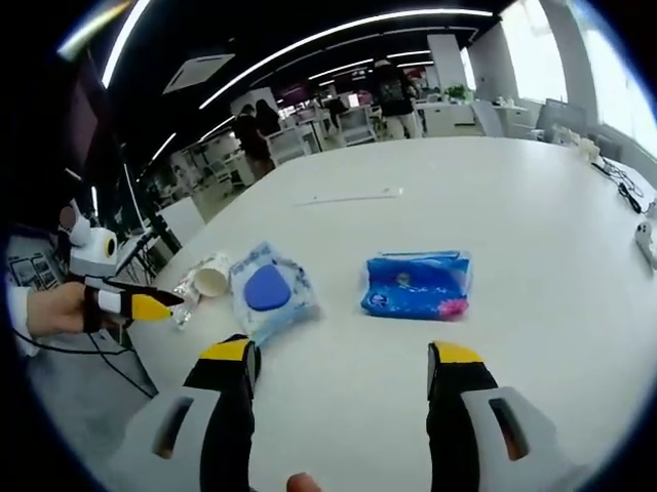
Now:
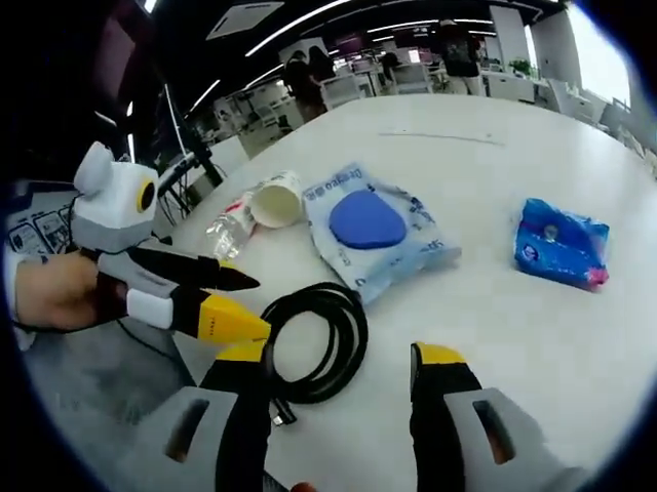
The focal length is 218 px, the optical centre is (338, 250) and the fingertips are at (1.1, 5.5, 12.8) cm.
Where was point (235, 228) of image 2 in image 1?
[186, 298]
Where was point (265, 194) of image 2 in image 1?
[202, 274]
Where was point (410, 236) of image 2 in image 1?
[291, 299]
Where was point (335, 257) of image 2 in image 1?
[244, 317]
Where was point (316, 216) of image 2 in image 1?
[237, 288]
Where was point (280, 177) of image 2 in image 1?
[212, 259]
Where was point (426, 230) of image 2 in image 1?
[301, 293]
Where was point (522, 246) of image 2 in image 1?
[369, 296]
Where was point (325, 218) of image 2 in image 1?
[242, 289]
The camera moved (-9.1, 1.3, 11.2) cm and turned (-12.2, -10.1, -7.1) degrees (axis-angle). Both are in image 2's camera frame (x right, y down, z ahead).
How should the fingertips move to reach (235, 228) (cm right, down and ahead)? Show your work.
In image 1: (186, 298)
Lens distortion: too large to triangulate
Depth by eye ≈ 29.0 cm
Right of the camera ≈ -14.9 cm
Down from the camera ≈ -3.2 cm
From the fingertips = (right, down, depth) − fingertips = (-14.9, -3.2, 29.0) − (1.1, 5.5, 12.8) = (-16.0, -8.7, 16.2) cm
Between the fingers? no
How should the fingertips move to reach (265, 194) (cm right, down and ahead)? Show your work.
In image 1: (202, 274)
Lens distortion: too large to triangulate
Depth by eye ≈ 27.5 cm
Right of the camera ≈ -9.8 cm
Down from the camera ≈ -7.6 cm
From the fingertips = (right, down, depth) − fingertips = (-9.8, -7.6, 27.5) − (1.1, 5.5, 12.8) = (-10.9, -13.1, 14.7) cm
Between the fingers? no
